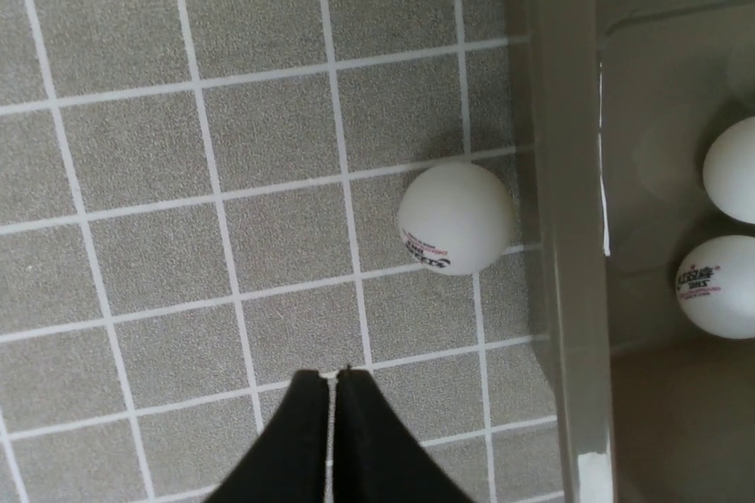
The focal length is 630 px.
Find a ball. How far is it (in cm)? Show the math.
Pixel: (458, 212)
Edge pixels: (405, 244), (507, 193)
Span in pixels = √((507 - 405)² + (244 - 193)²) = 114 px
True span ≈ 3.8 cm
Distance from the camera = focal length × true span / span in pixels = 630 × 3.8 / 114 = 21.0 cm
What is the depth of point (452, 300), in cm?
25.2
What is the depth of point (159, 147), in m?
0.22
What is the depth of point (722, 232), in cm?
25.9
